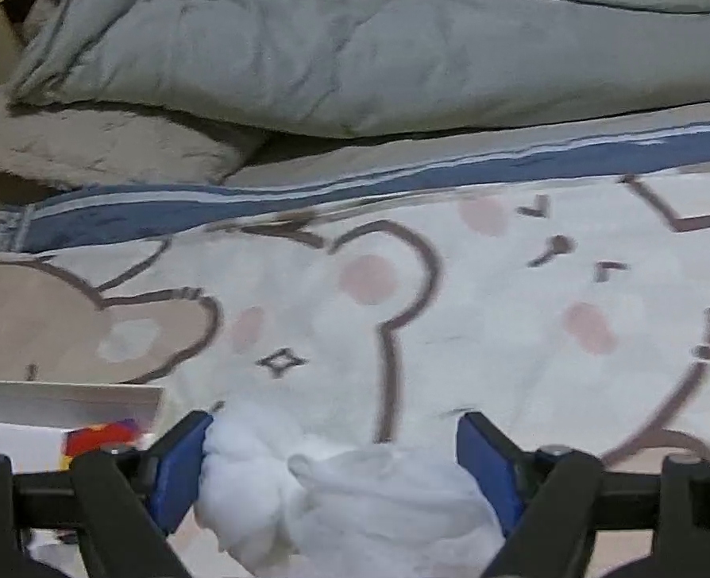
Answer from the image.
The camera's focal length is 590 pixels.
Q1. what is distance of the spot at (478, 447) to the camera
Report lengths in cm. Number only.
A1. 11.8

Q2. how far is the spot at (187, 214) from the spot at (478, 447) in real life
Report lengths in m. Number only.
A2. 0.531

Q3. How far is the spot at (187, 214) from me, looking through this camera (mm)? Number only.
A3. 598

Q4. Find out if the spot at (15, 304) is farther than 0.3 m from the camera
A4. Yes.

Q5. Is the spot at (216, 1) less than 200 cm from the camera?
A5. Yes.

